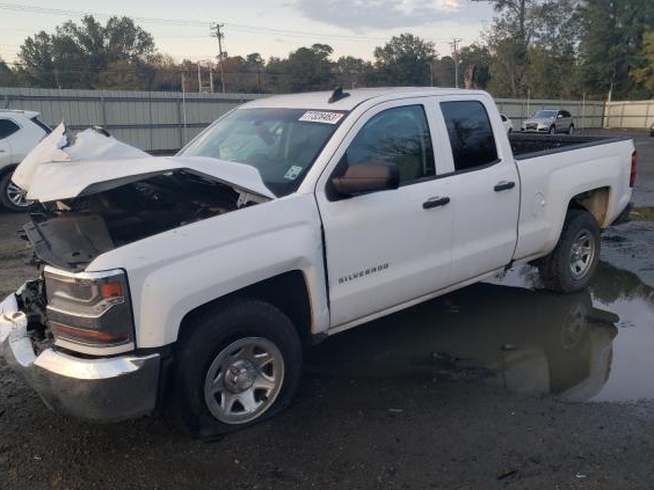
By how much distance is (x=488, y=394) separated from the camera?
13.8ft

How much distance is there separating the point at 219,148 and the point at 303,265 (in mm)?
1469

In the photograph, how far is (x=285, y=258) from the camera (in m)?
3.64

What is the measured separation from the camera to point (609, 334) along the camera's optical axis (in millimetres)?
5277

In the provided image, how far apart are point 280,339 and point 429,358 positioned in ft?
4.97

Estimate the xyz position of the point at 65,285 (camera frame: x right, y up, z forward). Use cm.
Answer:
(-135, -21, 323)

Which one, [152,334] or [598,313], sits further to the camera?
[598,313]

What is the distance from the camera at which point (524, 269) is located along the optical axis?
289 inches

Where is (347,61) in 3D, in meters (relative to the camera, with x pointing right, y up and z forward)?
(1.95, 17.75, 61.77)

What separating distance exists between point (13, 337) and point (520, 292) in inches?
184

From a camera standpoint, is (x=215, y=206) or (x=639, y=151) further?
(x=639, y=151)

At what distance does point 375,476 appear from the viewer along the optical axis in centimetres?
325

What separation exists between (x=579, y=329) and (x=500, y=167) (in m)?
1.55

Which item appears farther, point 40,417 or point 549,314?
point 549,314

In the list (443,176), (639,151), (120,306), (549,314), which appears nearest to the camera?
(120,306)

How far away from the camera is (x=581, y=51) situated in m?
63.1

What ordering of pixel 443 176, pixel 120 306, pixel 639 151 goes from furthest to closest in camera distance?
1. pixel 639 151
2. pixel 443 176
3. pixel 120 306

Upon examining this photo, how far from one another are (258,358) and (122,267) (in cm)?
102

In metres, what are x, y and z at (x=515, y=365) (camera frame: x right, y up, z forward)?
(1.38, -0.89, 4.66)

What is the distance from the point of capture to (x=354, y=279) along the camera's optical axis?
406cm

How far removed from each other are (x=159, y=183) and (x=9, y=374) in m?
1.83

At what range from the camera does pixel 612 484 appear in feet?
10.4

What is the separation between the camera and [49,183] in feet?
11.7
